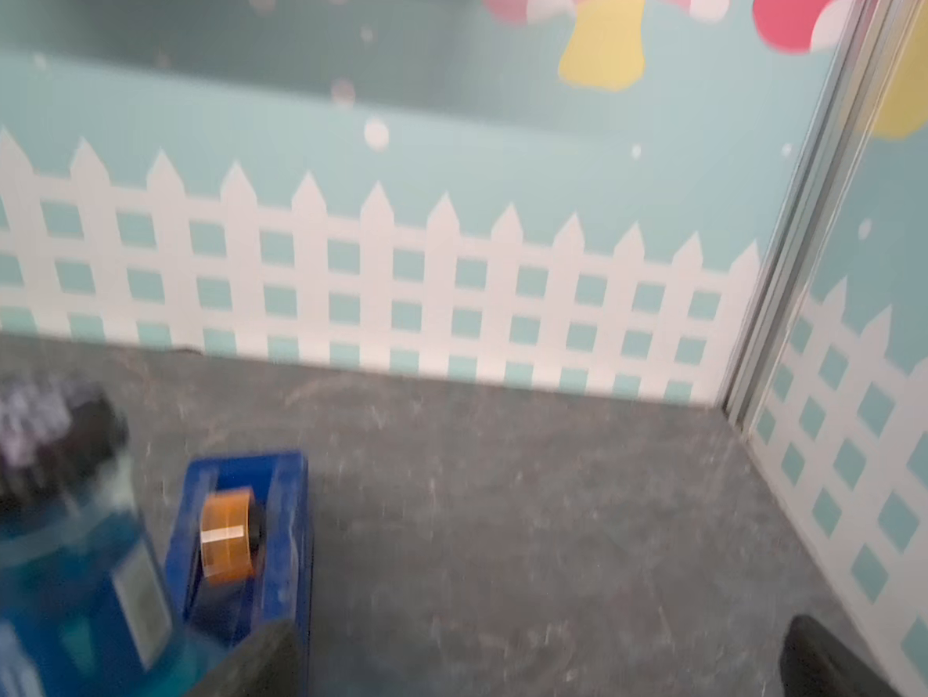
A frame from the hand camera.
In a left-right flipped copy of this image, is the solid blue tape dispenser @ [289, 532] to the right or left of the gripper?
right
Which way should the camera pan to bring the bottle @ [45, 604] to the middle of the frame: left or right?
left
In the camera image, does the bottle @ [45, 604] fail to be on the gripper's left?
no
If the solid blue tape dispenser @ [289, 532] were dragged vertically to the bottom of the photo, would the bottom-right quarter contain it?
no
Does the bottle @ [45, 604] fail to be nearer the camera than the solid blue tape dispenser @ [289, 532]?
no
